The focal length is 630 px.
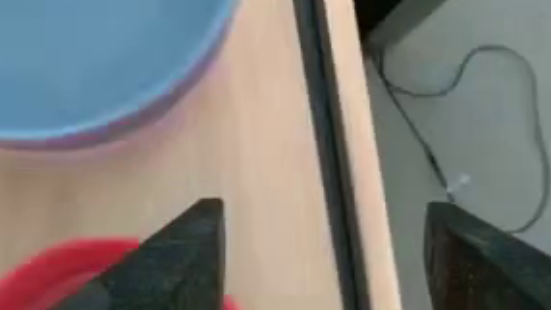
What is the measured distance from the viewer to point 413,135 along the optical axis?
1377 millimetres

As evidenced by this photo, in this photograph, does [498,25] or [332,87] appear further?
[498,25]

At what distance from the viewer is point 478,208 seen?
1375mm

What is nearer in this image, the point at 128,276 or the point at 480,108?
the point at 128,276

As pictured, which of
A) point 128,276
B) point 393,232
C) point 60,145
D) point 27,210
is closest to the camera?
point 128,276

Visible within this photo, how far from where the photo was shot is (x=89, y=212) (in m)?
0.317

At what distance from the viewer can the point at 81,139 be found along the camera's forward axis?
0.224m

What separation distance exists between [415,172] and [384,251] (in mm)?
1001

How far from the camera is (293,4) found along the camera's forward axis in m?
0.380

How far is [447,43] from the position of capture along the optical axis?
1442mm

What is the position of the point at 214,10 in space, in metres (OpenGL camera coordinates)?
(-0.022, 0.053, -0.228)

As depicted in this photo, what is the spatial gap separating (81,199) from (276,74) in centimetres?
12.5

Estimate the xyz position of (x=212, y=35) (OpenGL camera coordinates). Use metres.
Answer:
(-0.023, 0.043, -0.223)

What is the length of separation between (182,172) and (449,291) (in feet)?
0.820

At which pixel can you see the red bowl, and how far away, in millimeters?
(18, 297), 251 millimeters

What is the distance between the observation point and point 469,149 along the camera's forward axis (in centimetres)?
140.0

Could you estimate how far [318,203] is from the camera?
1.127 ft

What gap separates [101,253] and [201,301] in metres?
0.190
